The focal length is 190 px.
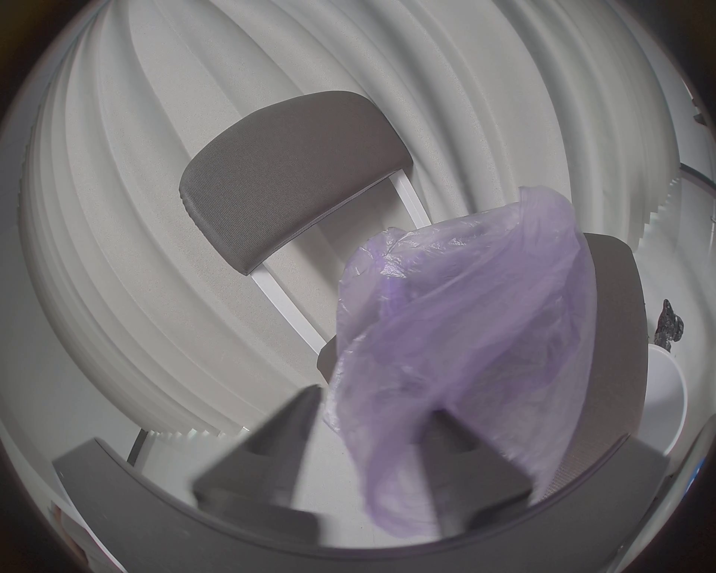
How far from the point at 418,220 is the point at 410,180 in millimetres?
91

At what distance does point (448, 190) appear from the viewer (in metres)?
0.320

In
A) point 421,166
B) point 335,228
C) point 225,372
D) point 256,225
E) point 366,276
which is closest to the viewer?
point 366,276

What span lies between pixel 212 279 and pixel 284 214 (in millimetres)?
256

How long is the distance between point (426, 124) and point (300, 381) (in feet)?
2.482

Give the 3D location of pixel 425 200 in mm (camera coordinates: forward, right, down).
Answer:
(380, 146, -188)

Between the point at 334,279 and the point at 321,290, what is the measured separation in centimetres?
4.2

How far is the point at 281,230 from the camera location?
0.847 feet

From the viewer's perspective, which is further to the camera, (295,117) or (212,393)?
(212,393)

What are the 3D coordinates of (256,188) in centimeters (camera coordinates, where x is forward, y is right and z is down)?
(22.8, -13.9, -13.6)

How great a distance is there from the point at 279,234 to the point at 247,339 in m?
0.439

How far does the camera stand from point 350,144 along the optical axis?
28.4cm

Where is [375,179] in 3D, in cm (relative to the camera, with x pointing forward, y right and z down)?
(33.5, 3.4, -20.4)

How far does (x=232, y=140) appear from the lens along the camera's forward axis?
20.2 centimetres

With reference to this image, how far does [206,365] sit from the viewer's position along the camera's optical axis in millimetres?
479

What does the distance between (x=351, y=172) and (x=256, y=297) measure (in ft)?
1.115

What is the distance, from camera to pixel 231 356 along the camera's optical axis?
52.1 cm

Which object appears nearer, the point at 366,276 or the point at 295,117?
the point at 366,276

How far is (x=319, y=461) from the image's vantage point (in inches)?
20.29

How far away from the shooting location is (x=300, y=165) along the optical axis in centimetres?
25.4

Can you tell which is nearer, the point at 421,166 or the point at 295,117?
the point at 295,117

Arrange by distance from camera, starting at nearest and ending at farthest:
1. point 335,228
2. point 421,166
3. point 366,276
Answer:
1. point 366,276
2. point 421,166
3. point 335,228

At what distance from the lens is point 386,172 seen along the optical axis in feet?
1.111
